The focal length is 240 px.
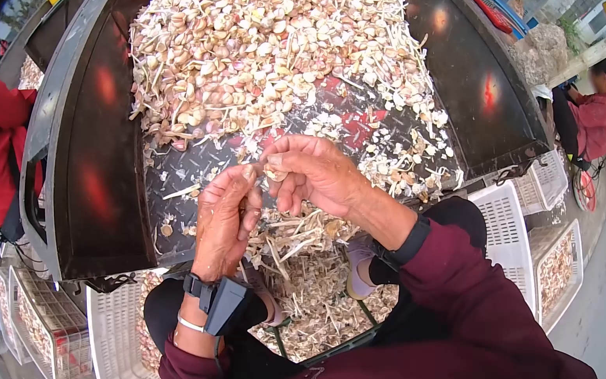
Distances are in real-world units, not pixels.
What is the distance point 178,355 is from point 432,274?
0.333 meters

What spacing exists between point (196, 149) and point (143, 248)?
0.679 ft

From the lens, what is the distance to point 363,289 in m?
0.631

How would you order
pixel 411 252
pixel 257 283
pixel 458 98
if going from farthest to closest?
pixel 257 283 > pixel 458 98 > pixel 411 252

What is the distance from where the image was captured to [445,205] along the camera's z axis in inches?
13.28

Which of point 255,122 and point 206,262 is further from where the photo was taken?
point 255,122

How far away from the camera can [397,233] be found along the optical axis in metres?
0.268

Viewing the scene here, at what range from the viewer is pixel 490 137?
0.350 m

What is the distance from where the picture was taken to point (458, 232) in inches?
10.26

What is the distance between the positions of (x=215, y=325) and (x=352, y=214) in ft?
0.663

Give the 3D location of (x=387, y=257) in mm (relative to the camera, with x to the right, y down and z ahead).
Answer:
(115, 92, 306)

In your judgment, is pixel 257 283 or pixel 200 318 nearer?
pixel 200 318

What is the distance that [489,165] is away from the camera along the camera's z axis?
36.9 centimetres

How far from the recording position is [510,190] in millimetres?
555

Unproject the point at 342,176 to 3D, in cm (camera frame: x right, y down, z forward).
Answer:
(4.2, -1.4, 25.7)

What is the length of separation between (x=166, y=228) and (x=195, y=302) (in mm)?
196

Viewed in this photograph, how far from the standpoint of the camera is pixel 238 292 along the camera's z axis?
226 millimetres

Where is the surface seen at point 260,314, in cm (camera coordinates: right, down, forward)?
(-11.4, 32.7, 56.6)

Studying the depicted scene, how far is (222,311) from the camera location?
0.716ft

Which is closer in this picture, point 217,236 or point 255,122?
point 217,236

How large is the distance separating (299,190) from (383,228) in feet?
0.358

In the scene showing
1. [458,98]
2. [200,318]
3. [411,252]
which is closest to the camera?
[200,318]

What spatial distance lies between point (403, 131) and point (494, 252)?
62.3cm
